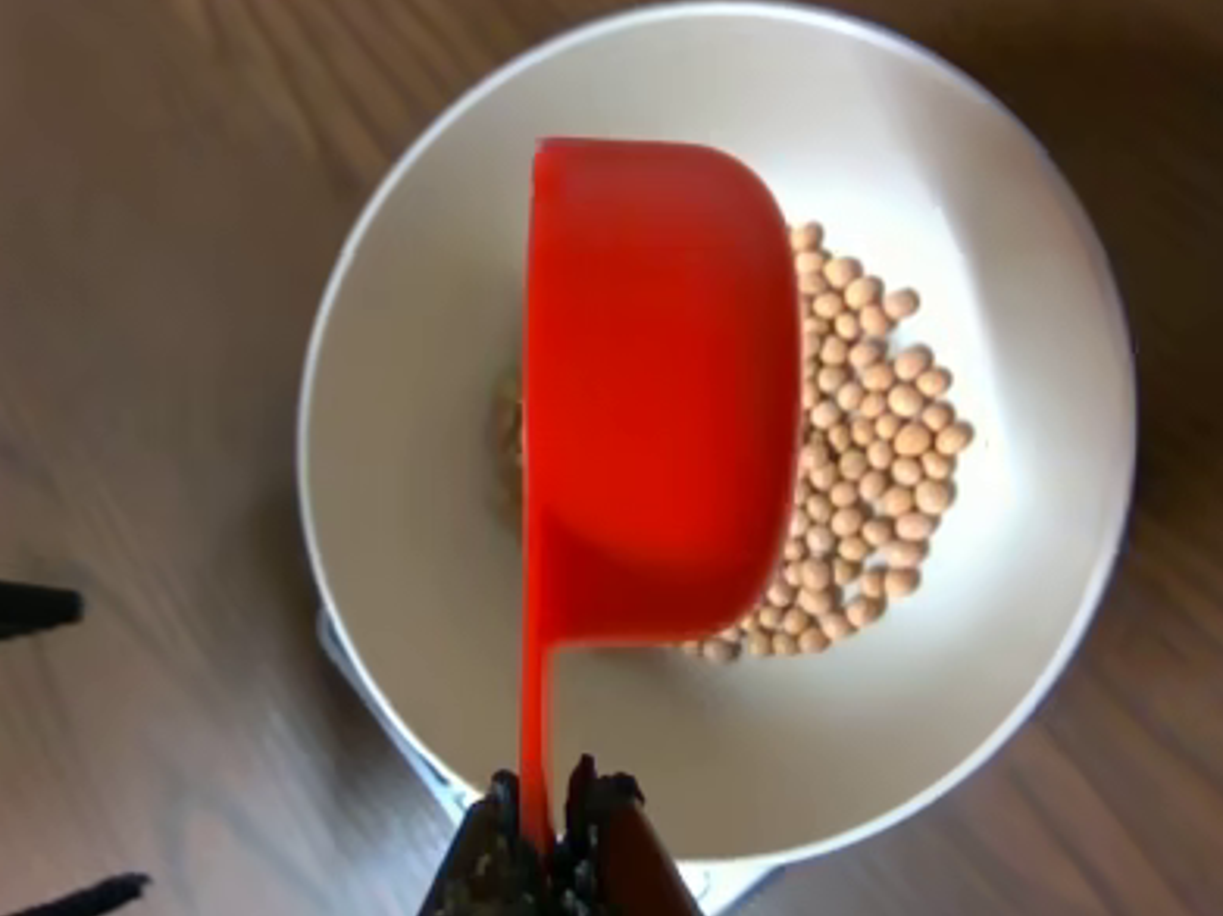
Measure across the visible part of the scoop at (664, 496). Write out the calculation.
True span ≈ 2.6 cm
Endpoints: (525, 495), (788, 497)
Span in the image = √((788 - 525)² + (497 - 495)²) = 263 px
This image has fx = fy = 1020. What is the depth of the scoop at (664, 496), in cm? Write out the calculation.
Depth = focal length · true span / span in the image = 1020 · 2.6 / 263 = 10.1 cm
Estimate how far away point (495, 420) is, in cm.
27.3
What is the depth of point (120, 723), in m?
0.406
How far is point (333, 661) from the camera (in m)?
0.357
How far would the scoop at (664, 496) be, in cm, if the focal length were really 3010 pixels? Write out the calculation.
Depth = focal length · true span / span in the image = 3010 · 2.6 / 263 = 29.8 cm
